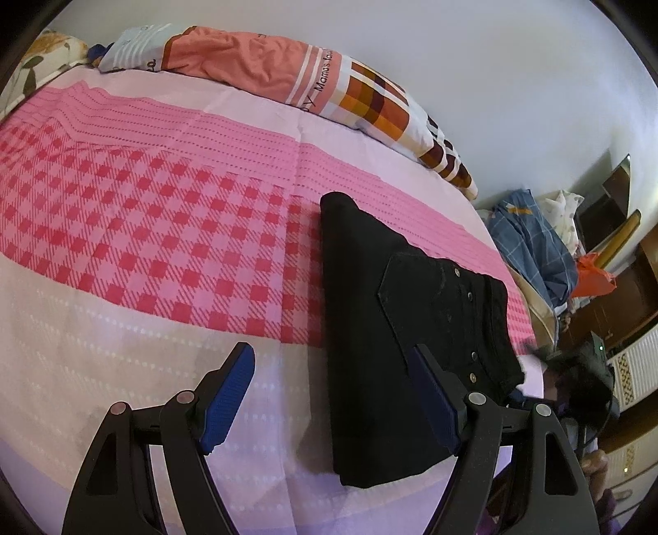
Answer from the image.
[INFO] the bed near (x=123, y=230) vs the rumpled quilt near (x=255, y=66) nearer: bed
[INFO] line length the spot at (x=541, y=228) to the rumpled quilt near (x=255, y=66) (millimetres): 1022
[INFO] estimated 3D distance, the spot at (x=299, y=84) to the bed near (x=123, y=230) (millimetres): 404
